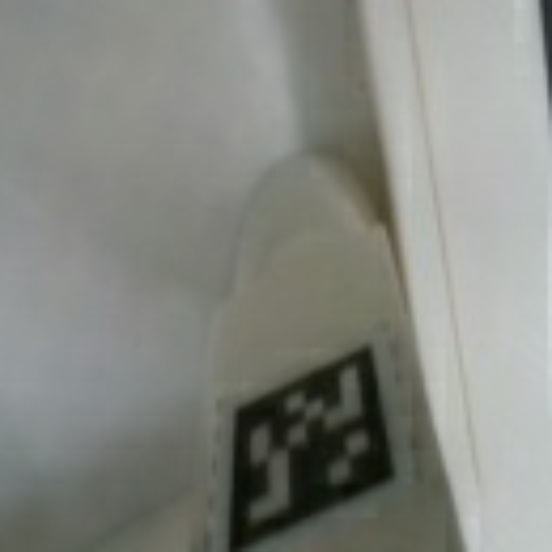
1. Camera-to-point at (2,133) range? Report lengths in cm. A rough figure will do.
14
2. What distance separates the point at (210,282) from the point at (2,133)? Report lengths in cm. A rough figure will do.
5
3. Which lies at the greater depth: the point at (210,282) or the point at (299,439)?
point at (210,282)
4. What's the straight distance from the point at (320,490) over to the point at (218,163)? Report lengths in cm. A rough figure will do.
7
